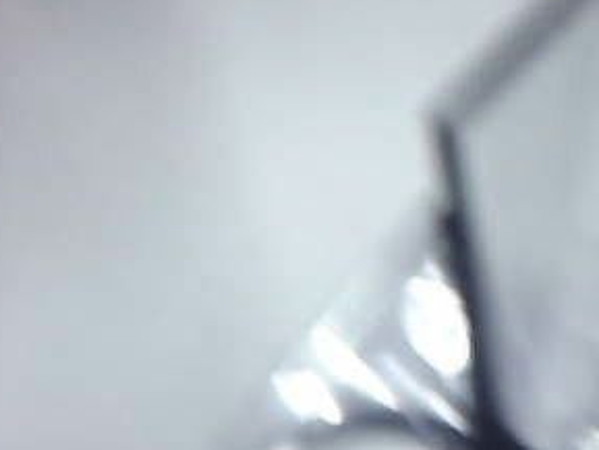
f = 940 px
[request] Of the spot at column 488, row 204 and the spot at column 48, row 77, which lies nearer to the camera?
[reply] spot at column 488, row 204
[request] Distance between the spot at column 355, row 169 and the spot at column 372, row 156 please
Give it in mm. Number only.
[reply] 5
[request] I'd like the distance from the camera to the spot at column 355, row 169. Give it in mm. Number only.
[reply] 218
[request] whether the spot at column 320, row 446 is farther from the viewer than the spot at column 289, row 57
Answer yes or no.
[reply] No
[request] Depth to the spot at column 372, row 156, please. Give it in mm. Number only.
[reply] 219
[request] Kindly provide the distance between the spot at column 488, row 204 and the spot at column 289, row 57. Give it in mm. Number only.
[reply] 69
